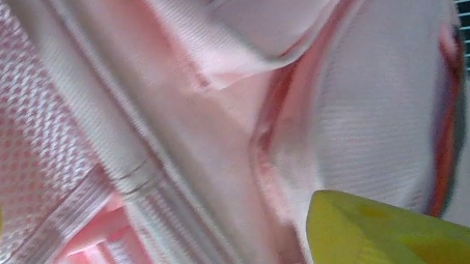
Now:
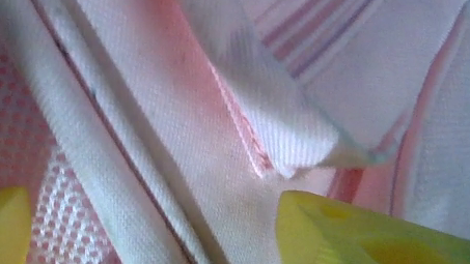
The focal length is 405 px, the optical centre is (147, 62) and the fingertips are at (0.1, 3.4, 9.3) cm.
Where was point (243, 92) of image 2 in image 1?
[168, 15]
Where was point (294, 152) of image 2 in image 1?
[213, 59]
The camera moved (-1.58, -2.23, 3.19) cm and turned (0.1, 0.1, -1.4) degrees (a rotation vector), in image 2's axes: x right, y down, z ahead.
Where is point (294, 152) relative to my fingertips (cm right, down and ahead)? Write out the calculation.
In image 1: (213, 59)
Lens distortion: small
Without the rotation = (213, 59) rotated by (-0.1, -0.1, 1.4) degrees = (212, 61)
Disparity in y = 61 - 152 = -91 px
Pixels from centre = 61 - 62 = -1 px
Depth = (focal length * move down - pixels from centre * move ahead) / disparity = (405 * (-2.23) - (-1) * 3.19) / (-91) = (-903.15 - (-3.19)) / (-91) = -899.96 / (-91) = 9.9 cm
Right of the camera = (x - centre x) * depth / focal length = (294 - 147) * 9.9 / 405 = 3.6 cm
Down from the camera = (y - centre y) * depth / focal length = (152 - 62) * 9.9 / 405 = 2.2 cm
From the fingertips = (right, down, depth) - fingertips = (3.6, 2.2, 9.9) - (0.1, 3.4, 9.3) = (3.5, -1.2, 0.6) cm
Would the fingertips close on that exact spot? maybe
